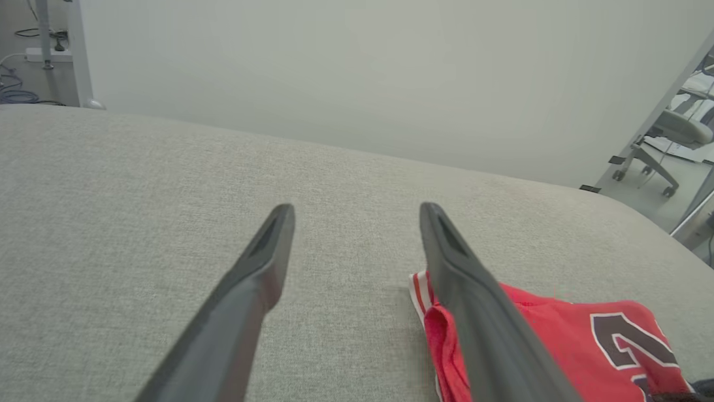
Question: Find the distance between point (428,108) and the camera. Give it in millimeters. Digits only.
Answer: 666

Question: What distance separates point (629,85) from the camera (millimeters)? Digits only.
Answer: 675

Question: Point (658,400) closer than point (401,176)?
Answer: yes

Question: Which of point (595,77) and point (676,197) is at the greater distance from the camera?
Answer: point (676,197)

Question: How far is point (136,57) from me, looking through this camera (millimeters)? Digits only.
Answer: 564

